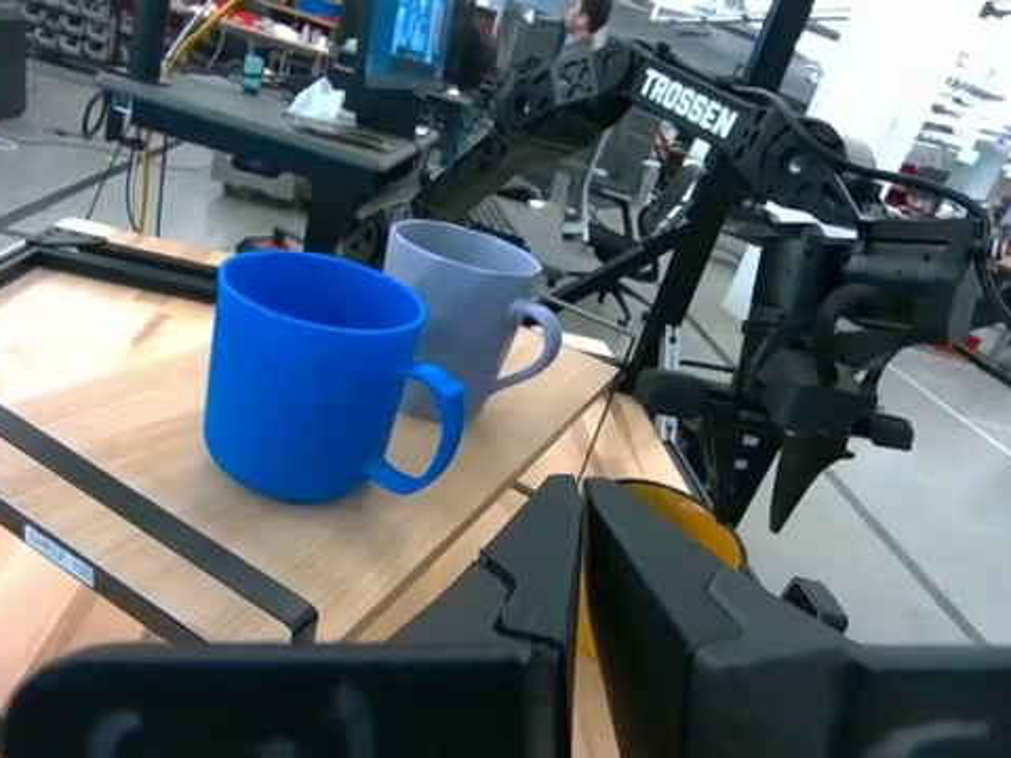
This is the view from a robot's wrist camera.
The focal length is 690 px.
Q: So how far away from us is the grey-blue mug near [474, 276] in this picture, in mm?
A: 365 mm
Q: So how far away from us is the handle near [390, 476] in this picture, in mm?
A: 308 mm
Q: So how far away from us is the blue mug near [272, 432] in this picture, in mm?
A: 283 mm
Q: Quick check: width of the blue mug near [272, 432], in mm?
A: 107 mm
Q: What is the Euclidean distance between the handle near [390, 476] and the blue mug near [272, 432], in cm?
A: 5.5 cm
